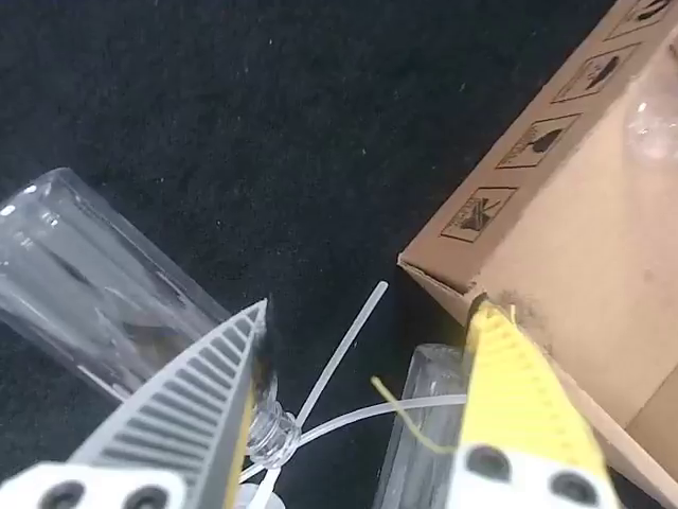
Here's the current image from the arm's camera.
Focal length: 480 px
Give the depth of point (168, 436) relative to the camera.
Approx. 85 millimetres
Which has the lower depth value, point (670, 69) or point (396, 65)?
Point (396, 65)
checking depth order, point (542, 333) or point (484, 263) nearer the camera?
Point (484, 263)
Estimate the real-world distance between point (542, 333) and point (484, 263).
Approx. 80 millimetres
Point (653, 209) is how far from the camera?
Approx. 210 millimetres
How far does point (352, 345) lie from the point of view of this shot?
Approx. 183 millimetres
